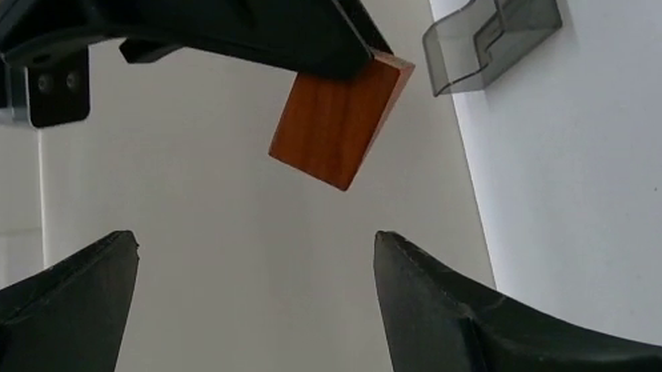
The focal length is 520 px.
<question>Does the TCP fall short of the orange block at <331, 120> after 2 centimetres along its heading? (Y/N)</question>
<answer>Y.</answer>
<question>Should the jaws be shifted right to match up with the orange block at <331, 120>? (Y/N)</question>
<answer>Y.</answer>
